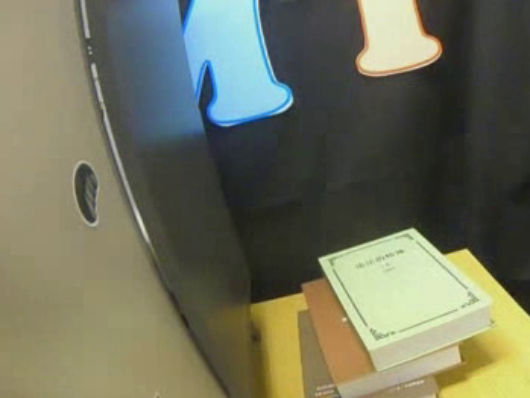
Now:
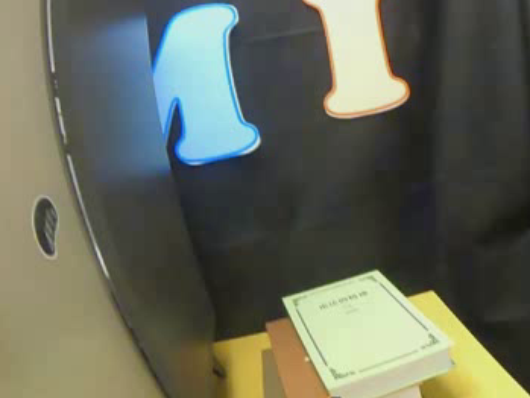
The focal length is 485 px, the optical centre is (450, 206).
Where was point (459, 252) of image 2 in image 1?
[493, 210]
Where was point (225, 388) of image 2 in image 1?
[263, 352]
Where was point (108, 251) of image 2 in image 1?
[148, 215]
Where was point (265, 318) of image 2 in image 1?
[301, 278]
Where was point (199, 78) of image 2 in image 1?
[230, 39]
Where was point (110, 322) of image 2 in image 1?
[151, 287]
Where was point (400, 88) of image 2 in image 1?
[432, 47]
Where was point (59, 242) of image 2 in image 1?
[100, 208]
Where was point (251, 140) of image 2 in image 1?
[283, 100]
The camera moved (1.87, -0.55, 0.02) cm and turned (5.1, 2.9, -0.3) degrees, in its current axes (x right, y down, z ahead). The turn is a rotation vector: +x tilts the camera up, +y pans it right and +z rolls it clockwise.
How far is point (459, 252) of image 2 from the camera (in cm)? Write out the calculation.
Same point in image 1: (493, 210)
Lens distortion: too large to triangulate
Estimated depth ≈ 98.8 cm
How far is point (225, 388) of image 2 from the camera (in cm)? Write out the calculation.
Same point in image 1: (263, 352)
Lens distortion: too large to triangulate
Estimated depth ≈ 65.8 cm
